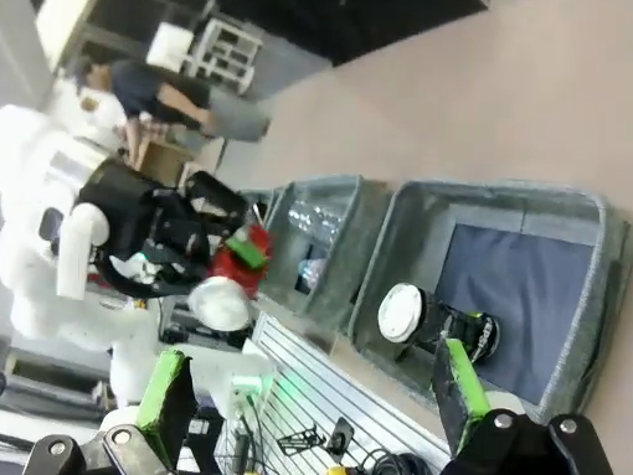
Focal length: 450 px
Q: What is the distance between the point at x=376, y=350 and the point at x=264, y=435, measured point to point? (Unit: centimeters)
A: It's about 66.3 cm.
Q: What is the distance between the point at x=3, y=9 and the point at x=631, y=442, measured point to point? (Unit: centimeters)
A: It's about 449.1 cm.
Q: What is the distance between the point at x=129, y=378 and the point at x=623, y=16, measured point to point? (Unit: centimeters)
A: It's about 119.4 cm.
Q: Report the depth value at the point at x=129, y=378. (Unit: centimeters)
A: 101.9 cm from the camera.
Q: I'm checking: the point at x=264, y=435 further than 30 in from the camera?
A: Yes.
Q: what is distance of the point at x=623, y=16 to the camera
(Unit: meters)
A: 0.395 m or so.
